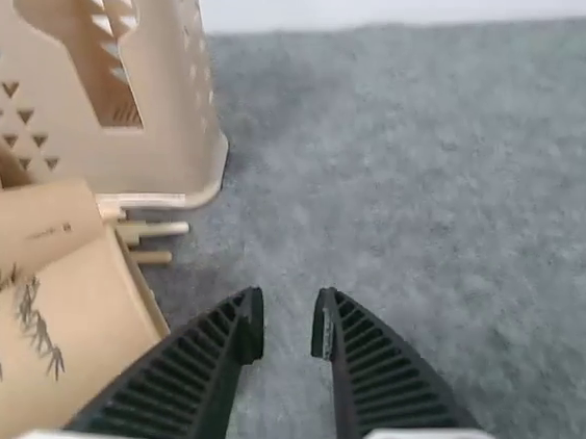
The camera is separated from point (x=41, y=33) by 0.20 meters.
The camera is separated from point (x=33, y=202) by 0.19 meters.
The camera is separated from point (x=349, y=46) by 0.40 meters.
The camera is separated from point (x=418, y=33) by 0.41 meters.
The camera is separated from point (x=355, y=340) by 0.11 meters.
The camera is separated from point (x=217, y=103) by 0.35 meters.
